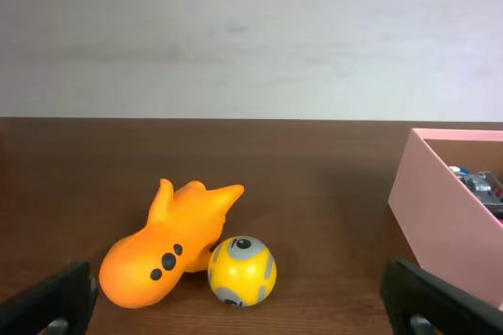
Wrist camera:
After mirroring the image left-to-right, would the yellow toy at (x=241, y=269) sit to the right or left of the orange toy at (x=164, y=251)?
left
Bucketing x into two bins where bin 0 is the right half, which does the orange toy at (x=164, y=251) fall in, column 0 or column 1?
column 1
